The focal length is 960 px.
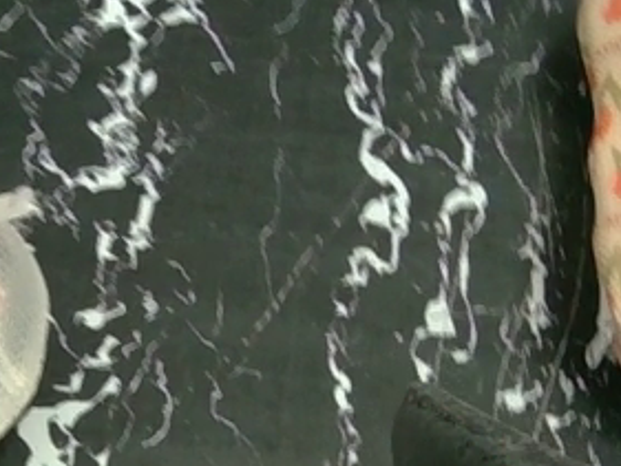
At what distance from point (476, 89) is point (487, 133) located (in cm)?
3.1

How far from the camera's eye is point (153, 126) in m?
0.488

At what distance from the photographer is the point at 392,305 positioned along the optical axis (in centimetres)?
45.7

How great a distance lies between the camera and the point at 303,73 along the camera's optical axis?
52.9 cm

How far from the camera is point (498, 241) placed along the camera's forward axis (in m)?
0.492

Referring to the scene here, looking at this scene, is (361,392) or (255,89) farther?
(255,89)

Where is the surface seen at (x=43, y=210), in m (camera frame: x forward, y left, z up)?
(0.446, 0.128, 0.011)

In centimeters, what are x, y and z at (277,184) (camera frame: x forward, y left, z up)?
(48.3, 1.8, 2.4)

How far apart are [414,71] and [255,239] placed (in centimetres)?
14.8

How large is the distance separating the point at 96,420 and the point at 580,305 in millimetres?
235

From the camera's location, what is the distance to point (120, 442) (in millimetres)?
389

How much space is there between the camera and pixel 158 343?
419 millimetres

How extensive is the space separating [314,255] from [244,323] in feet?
0.173

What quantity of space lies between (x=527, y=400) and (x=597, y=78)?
0.176 meters

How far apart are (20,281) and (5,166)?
10.7 cm

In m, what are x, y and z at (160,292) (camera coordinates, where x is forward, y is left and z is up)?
(0.434, 0.070, -0.027)

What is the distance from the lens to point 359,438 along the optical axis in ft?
1.366

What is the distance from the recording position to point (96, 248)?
44.0 centimetres

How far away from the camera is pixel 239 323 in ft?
1.426
